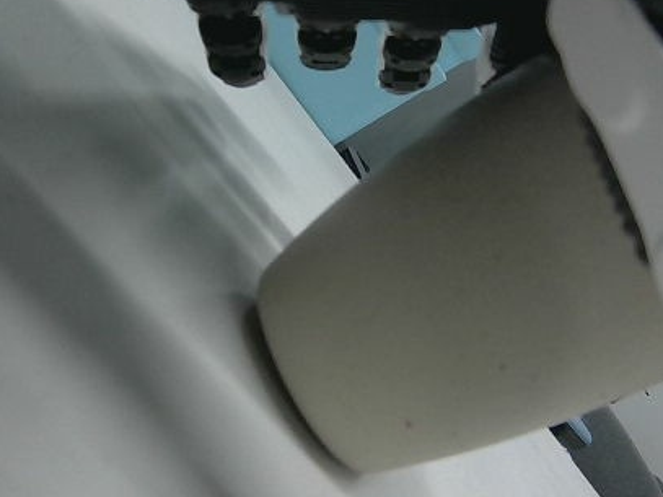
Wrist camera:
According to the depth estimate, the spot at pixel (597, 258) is 12.6 cm from the camera.
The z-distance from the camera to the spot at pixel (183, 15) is 32.2 cm.
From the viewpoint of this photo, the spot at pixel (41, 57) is 15.7 cm away.
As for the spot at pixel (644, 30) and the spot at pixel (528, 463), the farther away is the spot at pixel (528, 463).
